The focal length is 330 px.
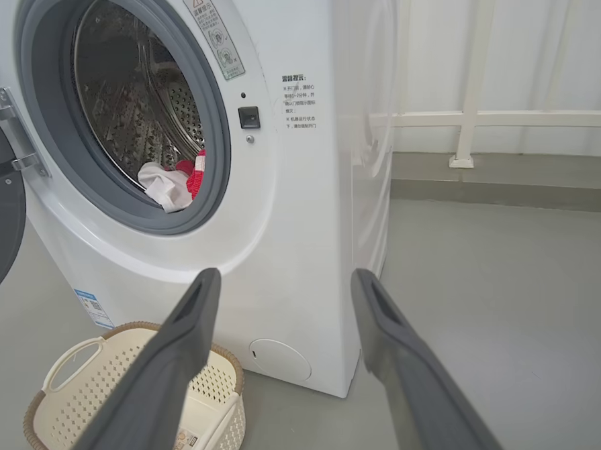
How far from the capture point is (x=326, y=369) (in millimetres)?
498

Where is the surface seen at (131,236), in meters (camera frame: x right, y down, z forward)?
(-0.281, 0.019, 0.526)

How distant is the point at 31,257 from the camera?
1.05m

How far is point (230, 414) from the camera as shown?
401 mm

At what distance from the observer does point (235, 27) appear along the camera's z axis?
310 mm

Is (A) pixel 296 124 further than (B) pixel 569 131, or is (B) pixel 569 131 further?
(B) pixel 569 131

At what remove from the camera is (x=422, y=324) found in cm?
69.3

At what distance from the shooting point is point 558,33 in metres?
1.00

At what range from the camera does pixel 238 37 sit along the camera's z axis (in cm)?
31.5

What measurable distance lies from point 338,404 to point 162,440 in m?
0.57

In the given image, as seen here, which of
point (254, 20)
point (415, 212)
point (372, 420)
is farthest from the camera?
point (415, 212)

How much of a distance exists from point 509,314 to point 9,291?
4.379ft

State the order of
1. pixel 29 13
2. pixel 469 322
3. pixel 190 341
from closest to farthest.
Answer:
pixel 190 341, pixel 29 13, pixel 469 322

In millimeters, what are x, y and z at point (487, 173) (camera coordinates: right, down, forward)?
(619, -170, 1152)

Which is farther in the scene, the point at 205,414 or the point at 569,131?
the point at 569,131

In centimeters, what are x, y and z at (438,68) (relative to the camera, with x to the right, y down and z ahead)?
(45.0, -51.3, 115.1)

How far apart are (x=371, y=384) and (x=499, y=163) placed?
0.98 metres

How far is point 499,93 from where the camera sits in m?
1.13

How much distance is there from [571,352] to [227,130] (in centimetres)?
70.5

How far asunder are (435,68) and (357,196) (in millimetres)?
940

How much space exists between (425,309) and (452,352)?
120mm

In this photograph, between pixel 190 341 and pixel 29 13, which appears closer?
pixel 190 341

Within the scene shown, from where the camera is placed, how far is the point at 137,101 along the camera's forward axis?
0.76m
